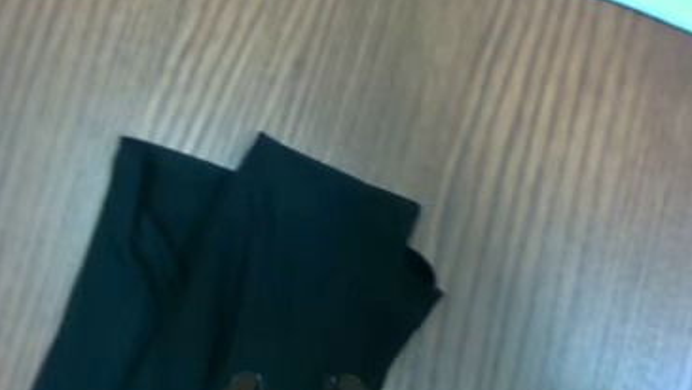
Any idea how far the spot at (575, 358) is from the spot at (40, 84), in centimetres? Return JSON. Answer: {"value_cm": 32.2}
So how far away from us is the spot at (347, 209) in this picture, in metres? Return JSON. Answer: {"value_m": 0.330}
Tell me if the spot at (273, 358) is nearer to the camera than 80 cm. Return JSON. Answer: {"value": true}
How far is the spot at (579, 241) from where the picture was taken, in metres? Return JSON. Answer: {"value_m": 0.336}
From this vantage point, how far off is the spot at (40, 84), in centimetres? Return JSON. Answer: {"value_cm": 32.6}
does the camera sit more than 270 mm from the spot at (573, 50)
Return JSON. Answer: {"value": true}
